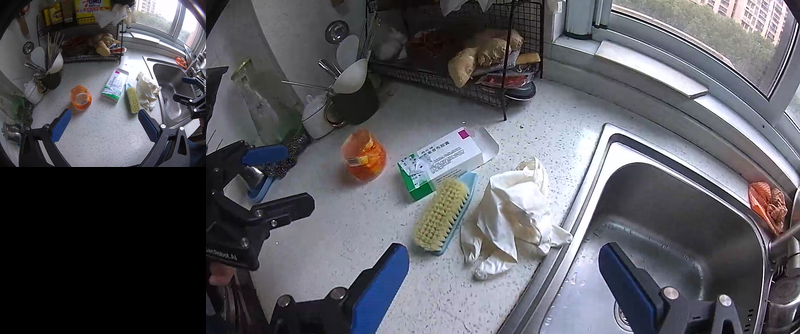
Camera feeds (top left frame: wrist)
Operator: Camera-to-yellow scrub brush at column 132, row 101 range? Round it.
Robot: 22 cm
Operator: Compare the spot at pixel column 99, row 59 with the crumpled cream rubber glove at column 146, row 91: which one is closer to the camera?
Robot: the crumpled cream rubber glove at column 146, row 91
Operator: I need to know: is the spot at pixel column 101, row 88 over 10 cm from the camera?
Robot: yes
Operator: Hey, which is nearer the camera, the utensil cup at column 51, row 78 or the spot at pixel column 83, row 20?
Robot: the spot at pixel column 83, row 20
Operator: Say how far the utensil cup at column 51, row 78 is from the yellow scrub brush at column 132, row 101. Round it.
Robot: 27 cm
Operator: What's the depth of the spot at pixel column 156, row 45 in this frame? Round it.
Robot: 35 cm
Operator: Estimate depth: the spot at pixel column 71, row 56. Round it.
Robot: 29 cm
Operator: Quick sanity check: the spot at pixel column 157, row 40 more than 20 cm out from the camera?
Robot: yes
